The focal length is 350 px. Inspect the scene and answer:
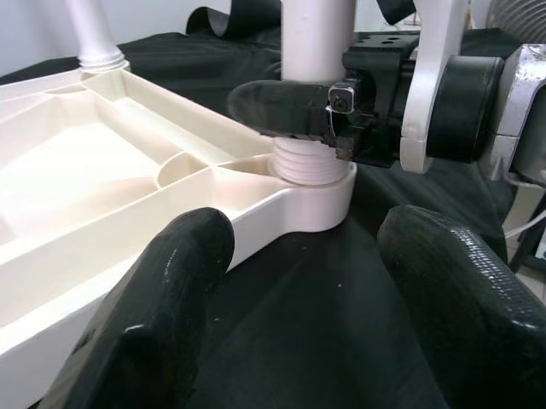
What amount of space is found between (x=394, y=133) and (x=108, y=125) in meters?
0.287

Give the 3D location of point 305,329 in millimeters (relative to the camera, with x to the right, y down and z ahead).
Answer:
(16, 63, 177)

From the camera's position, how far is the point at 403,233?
0.087m

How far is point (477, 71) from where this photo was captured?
13.4cm

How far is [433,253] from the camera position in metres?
0.074

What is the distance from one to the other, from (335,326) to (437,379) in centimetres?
10.9

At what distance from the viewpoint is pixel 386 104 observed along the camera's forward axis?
0.150 meters

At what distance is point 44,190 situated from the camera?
26.0cm

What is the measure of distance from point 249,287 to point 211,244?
0.383 feet

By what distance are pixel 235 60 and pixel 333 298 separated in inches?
14.52

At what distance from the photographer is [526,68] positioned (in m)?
0.121

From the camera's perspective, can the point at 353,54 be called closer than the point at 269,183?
Yes

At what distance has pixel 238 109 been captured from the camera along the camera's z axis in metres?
0.190

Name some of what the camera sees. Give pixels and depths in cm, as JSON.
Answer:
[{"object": "threaded socket", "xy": [311, 166], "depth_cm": 19.3}]

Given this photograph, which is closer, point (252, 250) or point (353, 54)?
point (353, 54)

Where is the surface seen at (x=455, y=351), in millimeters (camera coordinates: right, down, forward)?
(35, 28, 66)

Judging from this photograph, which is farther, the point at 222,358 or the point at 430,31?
the point at 222,358

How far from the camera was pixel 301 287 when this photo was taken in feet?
0.649
